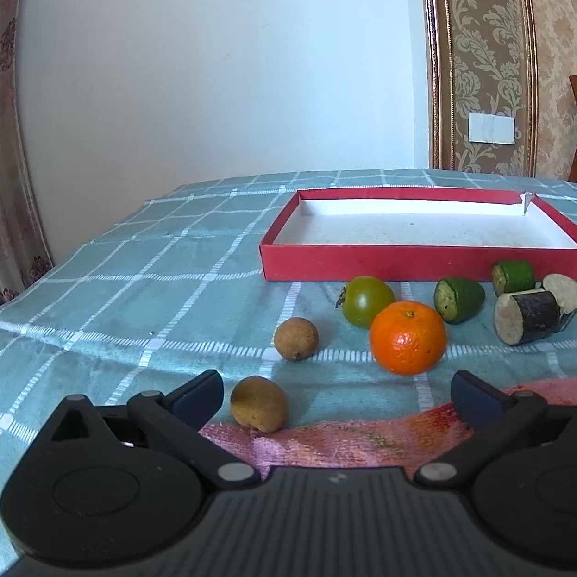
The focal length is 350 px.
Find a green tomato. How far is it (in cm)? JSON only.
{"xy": [366, 295], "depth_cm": 22.0}
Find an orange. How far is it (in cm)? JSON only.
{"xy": [407, 333], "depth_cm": 17.9}
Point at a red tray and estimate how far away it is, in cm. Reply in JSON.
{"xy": [337, 235], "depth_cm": 37.8}
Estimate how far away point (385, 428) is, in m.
0.144
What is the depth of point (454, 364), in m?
0.197
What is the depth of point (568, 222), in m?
0.321
